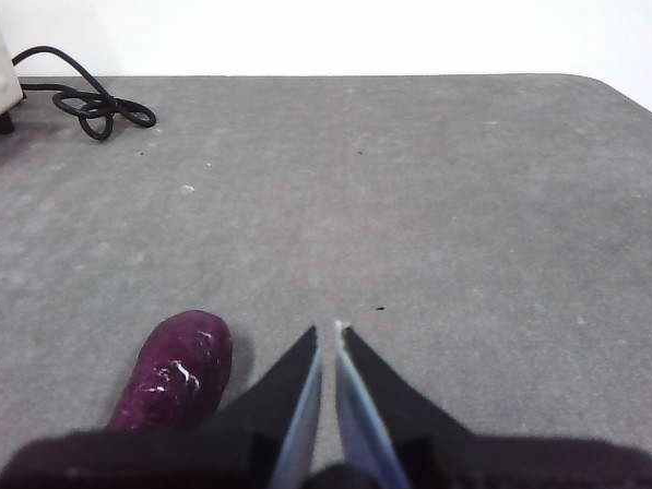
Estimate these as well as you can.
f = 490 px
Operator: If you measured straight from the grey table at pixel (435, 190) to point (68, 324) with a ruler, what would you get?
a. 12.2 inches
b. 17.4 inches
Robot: a
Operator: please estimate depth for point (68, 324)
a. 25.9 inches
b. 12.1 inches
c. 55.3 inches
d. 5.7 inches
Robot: b
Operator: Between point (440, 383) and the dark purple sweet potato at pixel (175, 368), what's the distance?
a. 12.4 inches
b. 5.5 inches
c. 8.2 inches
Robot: b
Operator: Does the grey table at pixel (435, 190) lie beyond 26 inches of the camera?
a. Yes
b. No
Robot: b
